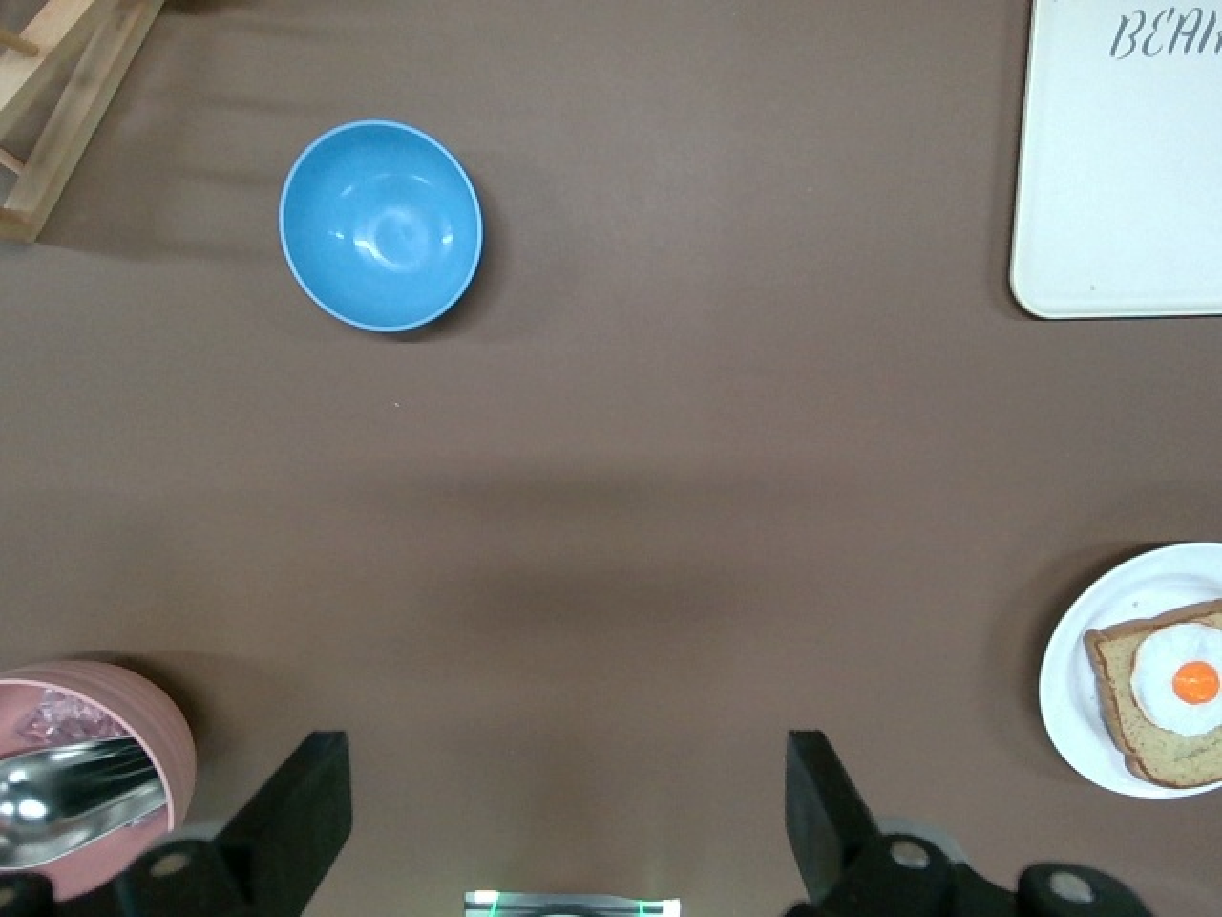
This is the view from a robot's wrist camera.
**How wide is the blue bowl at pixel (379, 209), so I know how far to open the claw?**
Approximately 13.5 centimetres.

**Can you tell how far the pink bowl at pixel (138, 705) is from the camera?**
Approximately 56.1 centimetres.

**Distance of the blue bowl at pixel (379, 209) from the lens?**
Approximately 52.8 centimetres.

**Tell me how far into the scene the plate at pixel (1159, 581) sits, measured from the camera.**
Approximately 57.9 centimetres.

